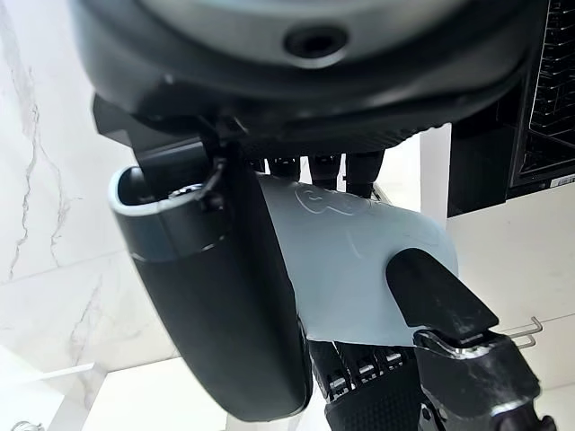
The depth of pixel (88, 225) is 648mm.
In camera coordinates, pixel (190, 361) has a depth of 69mm.
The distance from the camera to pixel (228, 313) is 64mm.
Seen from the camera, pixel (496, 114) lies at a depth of 319mm.
